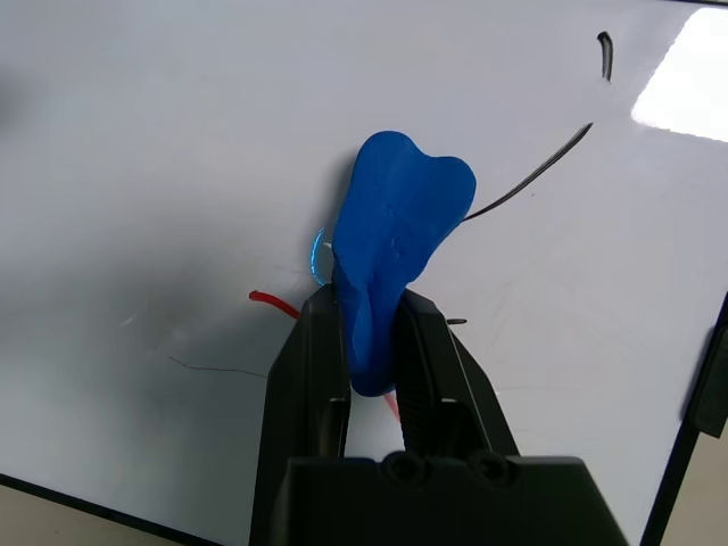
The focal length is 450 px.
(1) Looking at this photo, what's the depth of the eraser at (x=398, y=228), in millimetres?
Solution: It's 130 mm away.
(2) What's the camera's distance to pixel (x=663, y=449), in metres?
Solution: It's roughly 0.153 m from the lens.
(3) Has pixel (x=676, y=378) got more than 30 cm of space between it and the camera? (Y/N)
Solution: N.
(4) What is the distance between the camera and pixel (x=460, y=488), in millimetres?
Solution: I'd estimate 61 mm.
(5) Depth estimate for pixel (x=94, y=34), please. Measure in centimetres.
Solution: Maybe 16.2 cm.
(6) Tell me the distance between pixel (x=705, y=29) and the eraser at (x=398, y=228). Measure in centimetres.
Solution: Approximately 11.5 cm.
